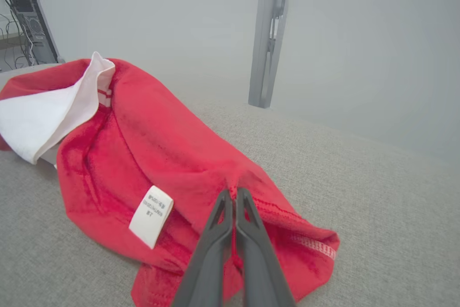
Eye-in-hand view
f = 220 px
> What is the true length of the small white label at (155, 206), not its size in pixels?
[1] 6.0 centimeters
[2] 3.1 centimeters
2
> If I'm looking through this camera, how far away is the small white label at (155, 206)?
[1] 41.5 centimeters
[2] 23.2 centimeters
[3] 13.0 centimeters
3
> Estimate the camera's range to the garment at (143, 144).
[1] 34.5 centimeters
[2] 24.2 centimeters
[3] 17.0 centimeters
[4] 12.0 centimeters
3
